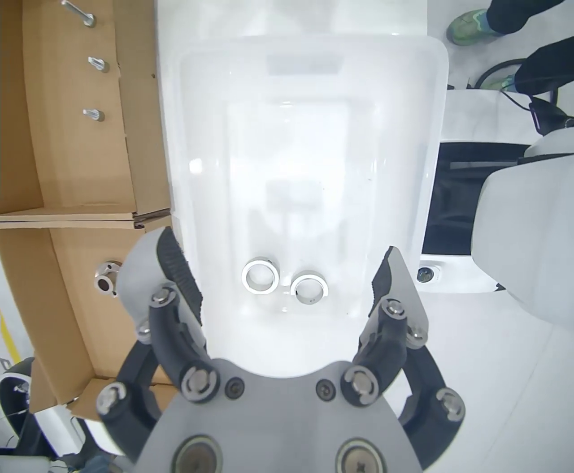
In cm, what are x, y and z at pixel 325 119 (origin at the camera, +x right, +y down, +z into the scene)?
(5.2, -13.5, 23.7)

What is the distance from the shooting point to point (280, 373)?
33.0cm

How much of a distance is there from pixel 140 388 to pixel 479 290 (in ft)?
2.926

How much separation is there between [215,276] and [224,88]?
231 millimetres

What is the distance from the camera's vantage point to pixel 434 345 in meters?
1.024

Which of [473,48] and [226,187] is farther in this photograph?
[473,48]

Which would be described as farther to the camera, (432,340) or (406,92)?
(432,340)

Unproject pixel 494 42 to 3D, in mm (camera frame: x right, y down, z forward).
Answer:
(876, -804, 739)

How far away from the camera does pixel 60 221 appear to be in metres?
0.220

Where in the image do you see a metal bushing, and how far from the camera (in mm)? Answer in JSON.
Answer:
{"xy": [107, 280], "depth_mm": 285}

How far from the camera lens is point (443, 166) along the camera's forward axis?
0.584 metres

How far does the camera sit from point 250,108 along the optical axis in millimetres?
238

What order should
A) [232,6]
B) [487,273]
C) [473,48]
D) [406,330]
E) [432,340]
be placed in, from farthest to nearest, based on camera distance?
[432,340] → [473,48] → [487,273] → [232,6] → [406,330]

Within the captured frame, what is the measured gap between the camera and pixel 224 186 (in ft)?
0.862

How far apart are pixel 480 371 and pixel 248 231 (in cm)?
154.7

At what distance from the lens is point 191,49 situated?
0.742 feet

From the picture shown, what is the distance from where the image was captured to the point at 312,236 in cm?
27.2

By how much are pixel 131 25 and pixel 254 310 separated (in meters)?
0.348
